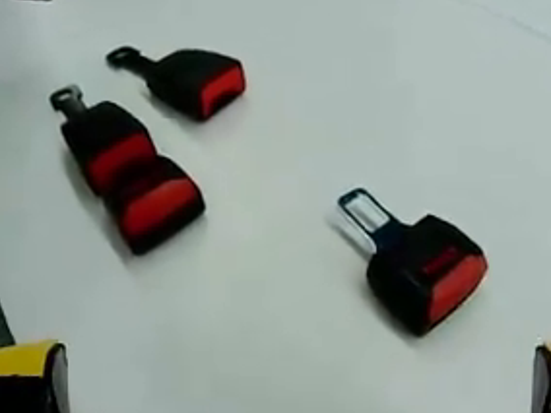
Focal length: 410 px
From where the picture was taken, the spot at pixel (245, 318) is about 207mm away.
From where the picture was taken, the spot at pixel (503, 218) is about 247mm away.
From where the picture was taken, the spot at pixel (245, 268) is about 228mm away.
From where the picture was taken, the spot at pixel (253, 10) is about 454mm away.
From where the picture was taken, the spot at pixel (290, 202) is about 259mm away.
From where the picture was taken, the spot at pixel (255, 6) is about 459mm away.
